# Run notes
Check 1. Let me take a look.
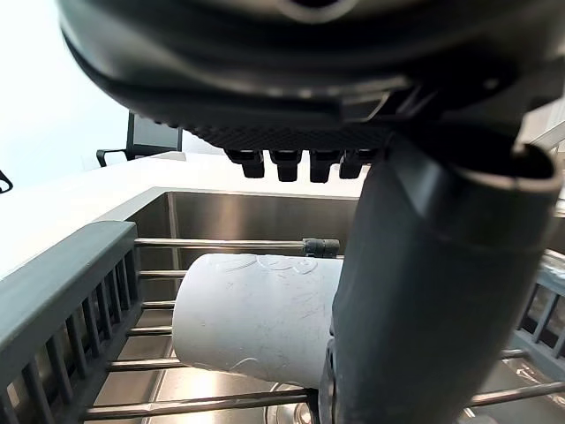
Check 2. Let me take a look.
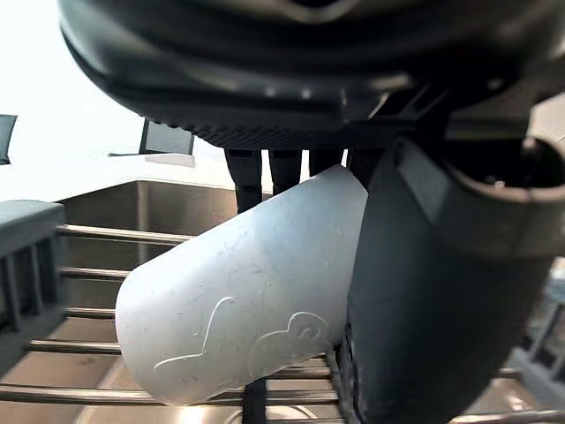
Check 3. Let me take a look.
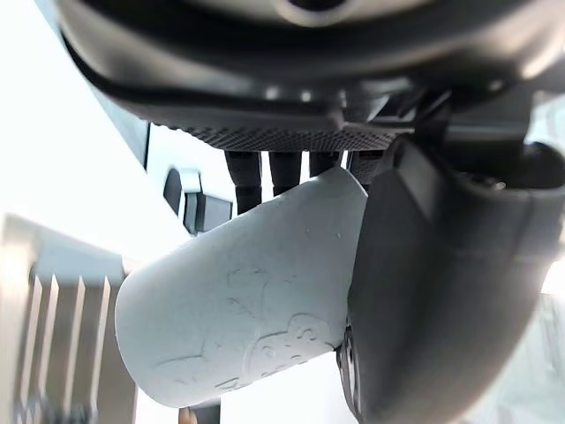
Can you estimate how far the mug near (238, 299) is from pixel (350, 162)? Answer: 6.9 centimeters
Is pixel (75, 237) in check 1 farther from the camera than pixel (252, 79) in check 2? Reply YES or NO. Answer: YES
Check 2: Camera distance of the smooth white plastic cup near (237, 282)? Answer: 9.3 centimeters
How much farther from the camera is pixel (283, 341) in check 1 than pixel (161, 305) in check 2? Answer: 2.5 centimeters
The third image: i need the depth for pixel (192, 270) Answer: 8.8 centimeters
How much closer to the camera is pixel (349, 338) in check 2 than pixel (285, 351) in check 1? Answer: 4.8 centimeters
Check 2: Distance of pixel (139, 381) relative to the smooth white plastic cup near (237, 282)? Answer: 5.4 centimeters
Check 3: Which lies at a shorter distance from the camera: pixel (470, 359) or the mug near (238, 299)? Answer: pixel (470, 359)
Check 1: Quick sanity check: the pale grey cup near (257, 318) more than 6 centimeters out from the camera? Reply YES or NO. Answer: YES
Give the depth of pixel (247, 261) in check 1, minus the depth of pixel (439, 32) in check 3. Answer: 9.9 centimeters
